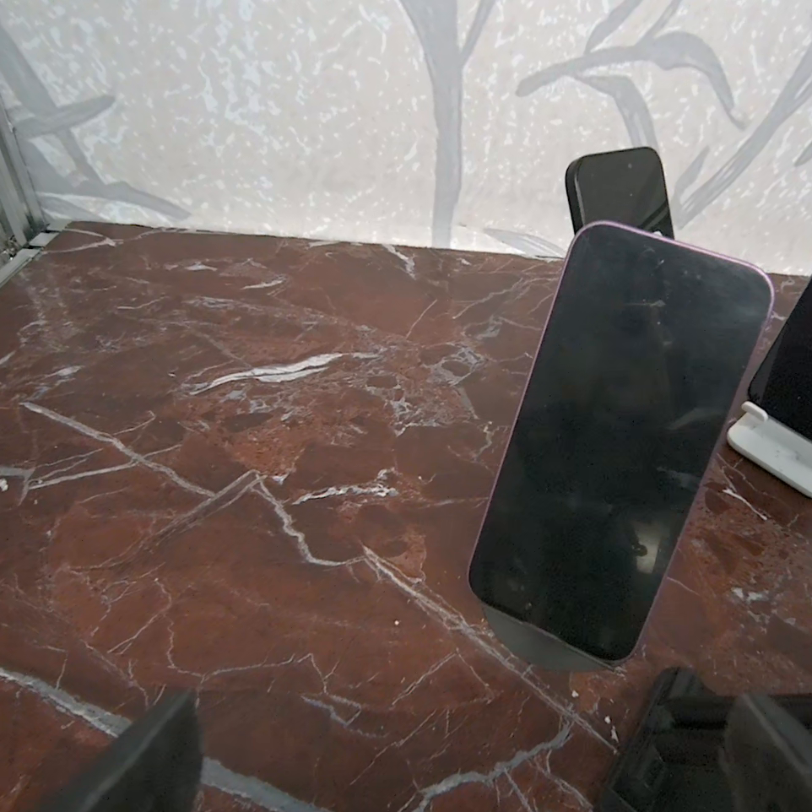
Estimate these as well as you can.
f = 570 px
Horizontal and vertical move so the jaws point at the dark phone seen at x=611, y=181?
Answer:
The move is 2.9 in right and 2.0 in up.
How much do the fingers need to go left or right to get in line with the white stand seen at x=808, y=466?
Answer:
Estimate: 8.4 in right.
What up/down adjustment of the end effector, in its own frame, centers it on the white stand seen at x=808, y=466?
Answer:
For the arm to point straight at the white stand seen at x=808, y=466, its up/down shift in the gripper frame is 4.1 in down.
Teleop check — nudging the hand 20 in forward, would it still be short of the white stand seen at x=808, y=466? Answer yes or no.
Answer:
No
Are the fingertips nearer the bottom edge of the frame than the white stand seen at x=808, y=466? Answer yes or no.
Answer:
Yes.
